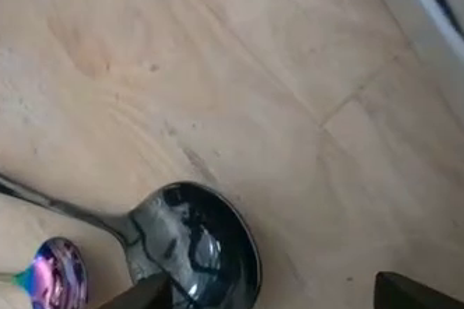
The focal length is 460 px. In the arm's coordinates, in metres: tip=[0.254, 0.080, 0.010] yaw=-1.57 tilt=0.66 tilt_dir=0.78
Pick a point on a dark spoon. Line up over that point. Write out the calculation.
Dark spoon: pixel (192, 260)
Going straight down, the gripper lands at: (294, 285)
Offset right in the picture ≈ -0.023 m
Offset up in the picture ≈ 0.007 m
Picture right, in the arm's axes = (cos(yaw), sin(yaw)) = (cos(-1.57), sin(-1.57)) = (0.001, -1.000)
Picture up, in the arm's axes = (-sin(yaw), cos(yaw)) = (1.000, 0.001)
Move = offset right × picture right + offset up × picture up = -0.023 × (0.001, -1.000) + 0.007 × (1.000, 0.001) = (0.007, 0.023) m
New position = tip + move = (0.254, 0.080) + (0.007, 0.023) = (0.261, 0.103) m
Length of the move = √(0.007² + 0.023²) = 0.024 m
Already lined up (within 0.02 m)? 0.024 ≥ 0.02, so no
